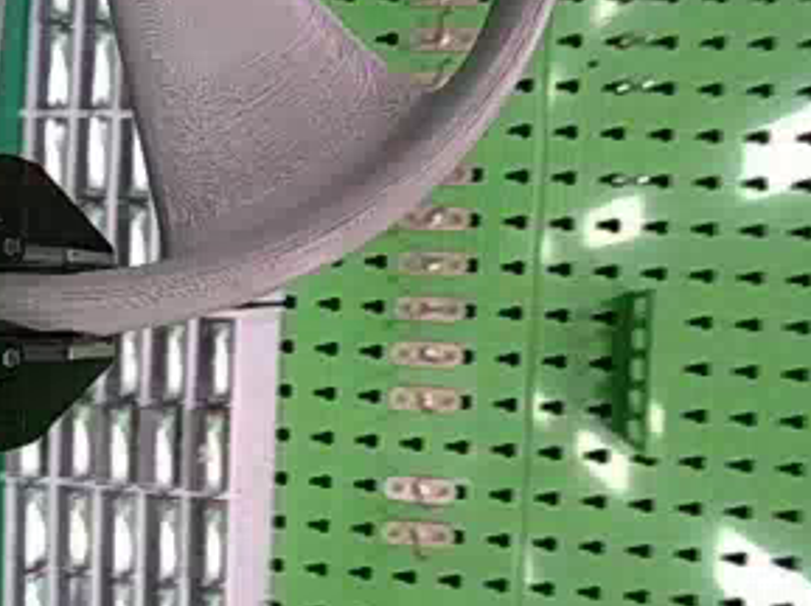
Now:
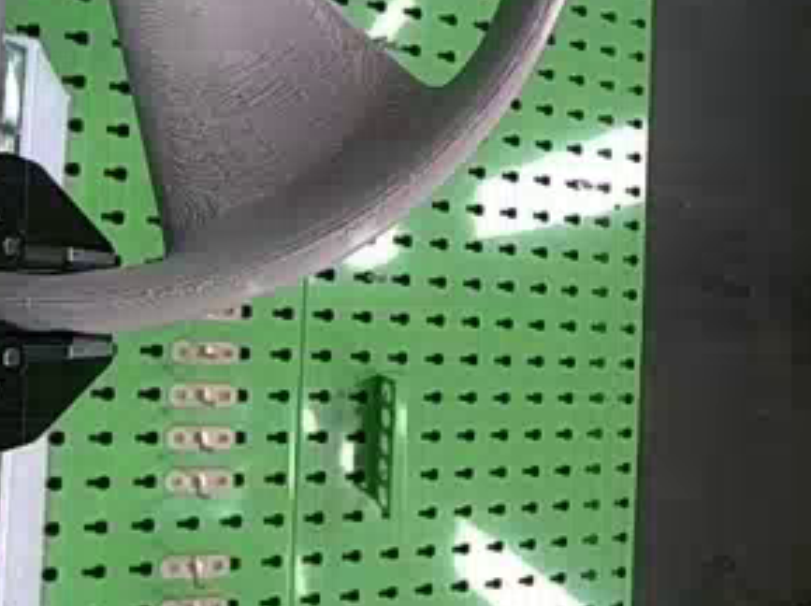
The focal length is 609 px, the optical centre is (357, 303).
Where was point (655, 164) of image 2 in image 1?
out of view
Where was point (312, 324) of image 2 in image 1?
[549, 234]
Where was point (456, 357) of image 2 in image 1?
[733, 276]
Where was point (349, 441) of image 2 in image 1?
[592, 368]
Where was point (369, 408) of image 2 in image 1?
[617, 329]
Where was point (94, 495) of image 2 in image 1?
[321, 405]
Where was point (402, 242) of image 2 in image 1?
[660, 138]
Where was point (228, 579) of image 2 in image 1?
[453, 507]
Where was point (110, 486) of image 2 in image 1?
[336, 398]
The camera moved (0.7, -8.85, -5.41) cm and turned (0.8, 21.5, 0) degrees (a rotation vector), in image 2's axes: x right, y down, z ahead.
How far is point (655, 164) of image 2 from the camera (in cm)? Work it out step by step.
Match in image 1: out of view, so can't triangulate
Depth by eye ≈ 92.6 cm
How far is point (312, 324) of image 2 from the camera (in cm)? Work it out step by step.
Match in image 1: (549, 234)
Lens distortion: small
With the camera's turn undone = (549, 234) rotated by (-0.8, -21.5, 0) degrees = (314, 246)
Disparity in y = 246 - 324 = -78 px
Pixels from centre = 246 - 303 = -57 px
Depth = (focal length · move down - pixels from centre · move ahead) / disparity = (609 · (-8.85) - (-57) · (-5.41)) / (-78) = (-5389.65 - 308.37) / (-78) = -5698.02 / (-78) = 73.1 cm
